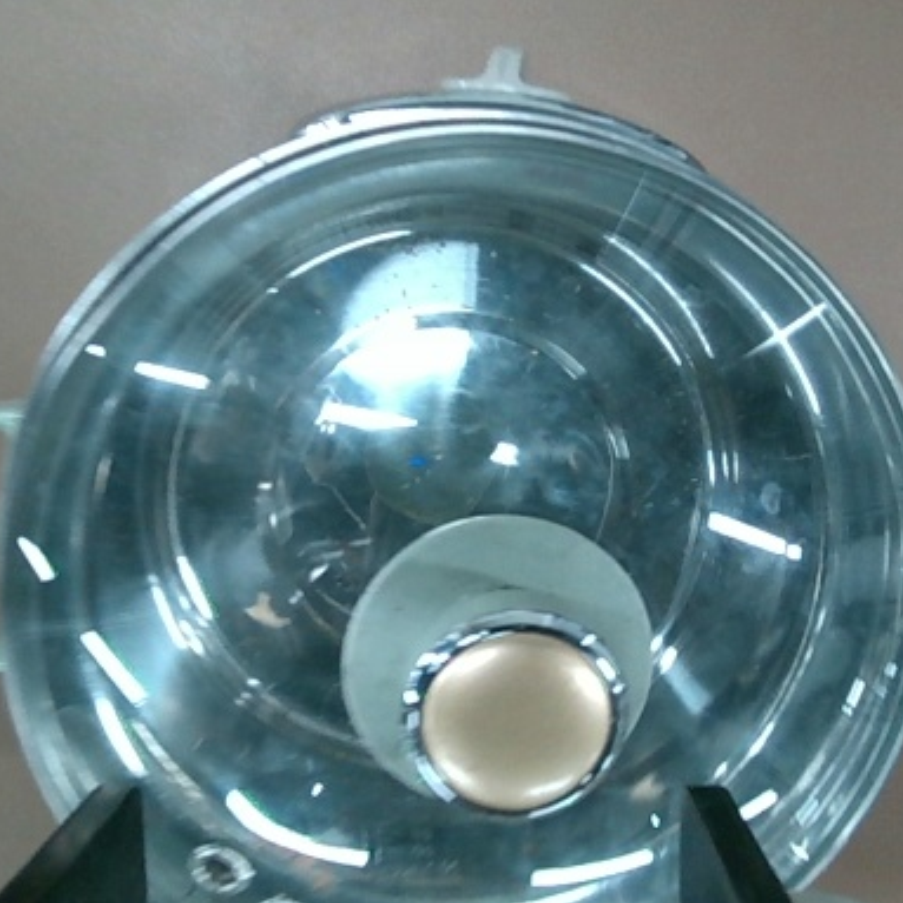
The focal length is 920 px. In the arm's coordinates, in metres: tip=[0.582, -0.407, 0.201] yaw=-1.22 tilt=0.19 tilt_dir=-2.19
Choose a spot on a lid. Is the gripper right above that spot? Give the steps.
Lid: at (319, 425)
Where the gripper would land: (410, 759)
Error right in the picture: about -0.021 m
Error up in the picture: about 0.044 m
Picture right, in the arm's axes = (cos(yaw), sin(yaw)) = (cos(-1.22), sin(-1.22)) = (0.344, -0.939)
Picture up, in the arm's axes = (-sin(yaw), cos(yaw)) = (0.939, 0.344)
Move = error right * picture right + error up * picture up = -0.021 * (0.344, -0.939) + 0.044 * (0.939, 0.344) = (0.034, 0.035) m
Target = tip + move = (0.582, -0.407) + (0.034, 0.035) = (0.616, -0.372) m
Length of the move = sqrt(0.034^2 + 0.035^2) = 0.049 m
Lined up (within 0.02 m)? 0.049 >= 0.02, so no
